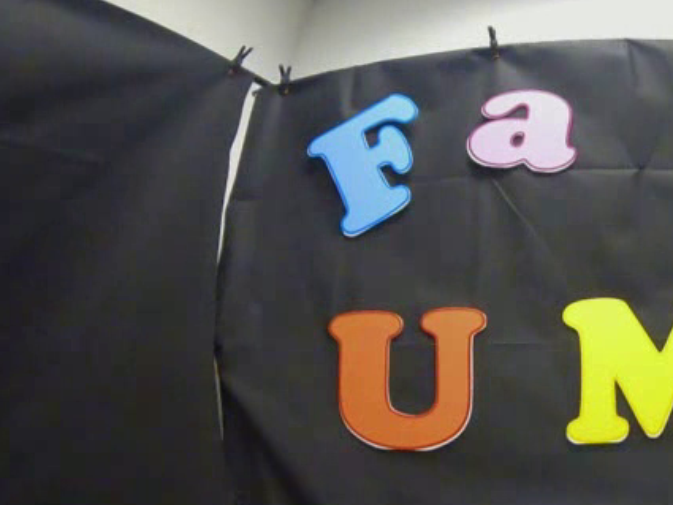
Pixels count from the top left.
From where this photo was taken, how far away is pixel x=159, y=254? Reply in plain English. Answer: In this image, the depth of pixel x=159, y=254 is roughly 0.952 metres.
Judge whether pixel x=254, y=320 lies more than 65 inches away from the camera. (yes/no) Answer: no
